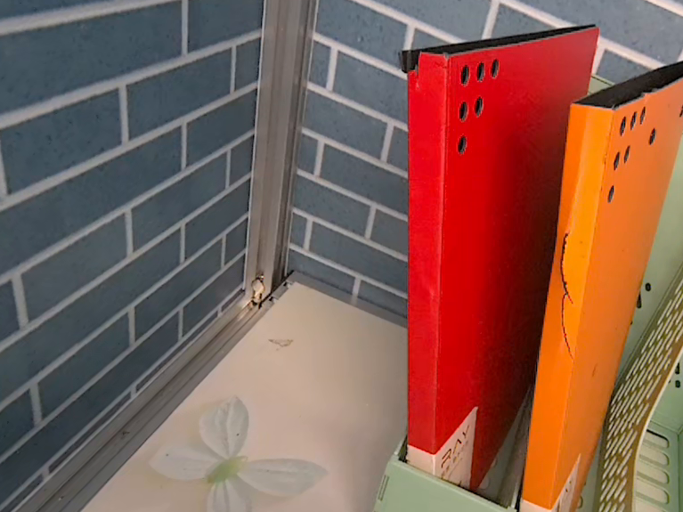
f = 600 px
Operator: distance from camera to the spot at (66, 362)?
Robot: Maybe 469 millimeters.
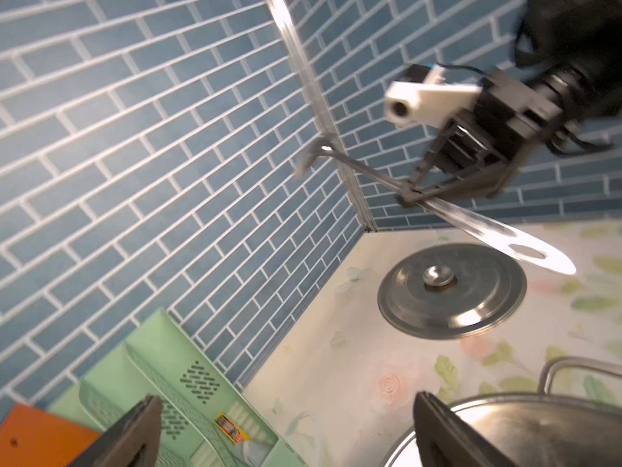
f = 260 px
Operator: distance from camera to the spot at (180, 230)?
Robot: Maybe 509 millimeters.
